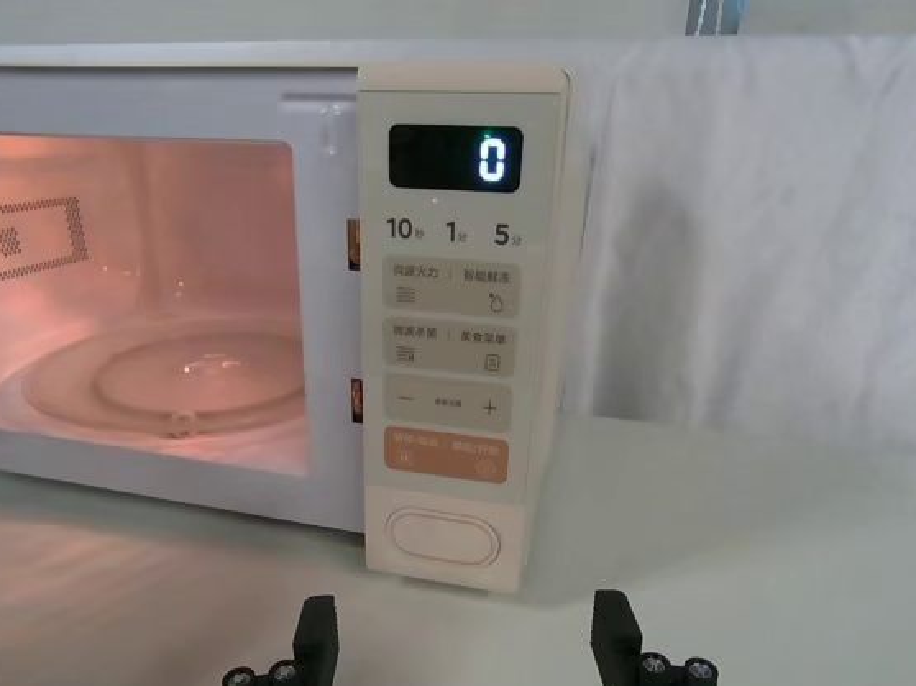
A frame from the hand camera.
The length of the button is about 0.056 m.
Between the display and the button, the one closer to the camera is the display.
